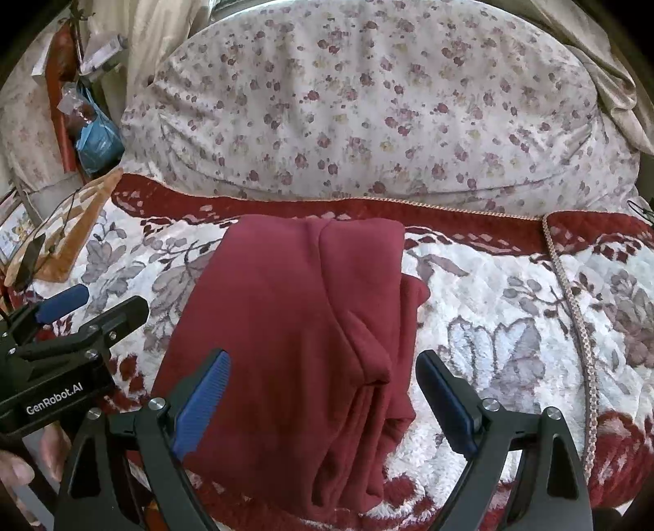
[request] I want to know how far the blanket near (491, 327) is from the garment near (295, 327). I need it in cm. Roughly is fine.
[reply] About 20 centimeters
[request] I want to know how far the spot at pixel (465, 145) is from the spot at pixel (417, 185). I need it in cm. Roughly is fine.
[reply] About 13 centimeters
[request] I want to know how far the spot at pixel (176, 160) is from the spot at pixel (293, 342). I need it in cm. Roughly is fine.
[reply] About 63 centimeters
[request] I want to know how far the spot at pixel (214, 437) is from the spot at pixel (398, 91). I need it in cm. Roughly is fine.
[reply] About 57 centimeters
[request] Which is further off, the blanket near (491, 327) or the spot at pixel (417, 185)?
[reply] The spot at pixel (417, 185)
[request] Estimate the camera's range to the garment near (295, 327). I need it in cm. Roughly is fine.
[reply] About 16 centimeters
